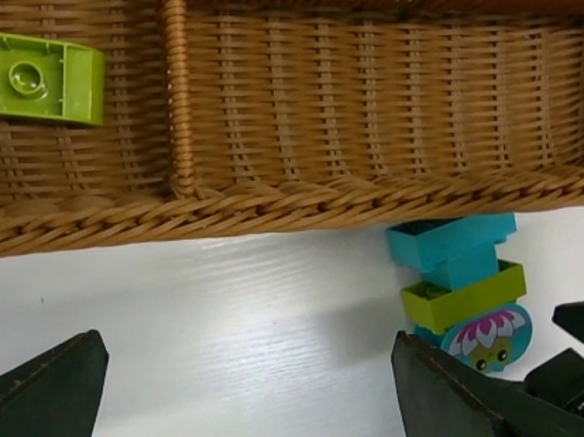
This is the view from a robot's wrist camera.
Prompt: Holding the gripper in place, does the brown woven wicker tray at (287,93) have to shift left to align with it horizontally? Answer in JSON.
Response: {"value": true}

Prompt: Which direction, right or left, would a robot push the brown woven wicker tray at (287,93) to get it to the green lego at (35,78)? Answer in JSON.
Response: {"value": "left"}

